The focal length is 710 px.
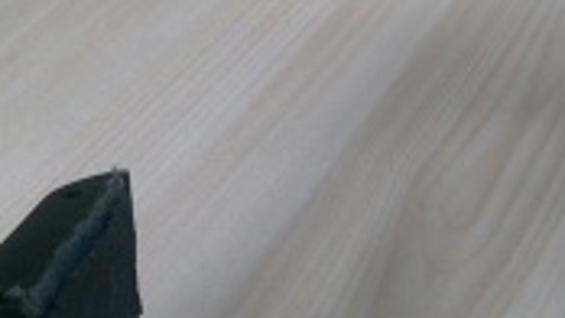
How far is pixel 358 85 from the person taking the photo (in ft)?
0.668

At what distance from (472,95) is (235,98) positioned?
0.070m

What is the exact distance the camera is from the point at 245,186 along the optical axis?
17.8 centimetres

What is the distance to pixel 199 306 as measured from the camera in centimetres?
15.8

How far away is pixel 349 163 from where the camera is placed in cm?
18.7

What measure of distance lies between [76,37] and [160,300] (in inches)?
3.29

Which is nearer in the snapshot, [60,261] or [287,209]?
[60,261]

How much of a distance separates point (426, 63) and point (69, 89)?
10.3 cm

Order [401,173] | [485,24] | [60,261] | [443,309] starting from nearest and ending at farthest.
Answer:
[60,261]
[443,309]
[401,173]
[485,24]

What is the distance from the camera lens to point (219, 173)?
0.180m

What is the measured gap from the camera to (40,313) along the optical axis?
0.066m

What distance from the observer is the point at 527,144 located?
19.9cm

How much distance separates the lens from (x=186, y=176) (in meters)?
0.178

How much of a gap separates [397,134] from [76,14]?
98 millimetres

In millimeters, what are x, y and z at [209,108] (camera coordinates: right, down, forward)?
(-20, -13, 191)

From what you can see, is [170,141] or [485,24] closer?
[170,141]

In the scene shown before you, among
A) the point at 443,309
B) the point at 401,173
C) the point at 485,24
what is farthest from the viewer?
the point at 485,24

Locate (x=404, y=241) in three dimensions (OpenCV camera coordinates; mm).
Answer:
(30, 21, 176)

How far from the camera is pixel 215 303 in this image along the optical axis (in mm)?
159

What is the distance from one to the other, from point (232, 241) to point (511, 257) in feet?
0.232

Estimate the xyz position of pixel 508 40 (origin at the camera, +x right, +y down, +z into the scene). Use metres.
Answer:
(0.072, -0.038, 0.223)

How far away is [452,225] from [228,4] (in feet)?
0.310
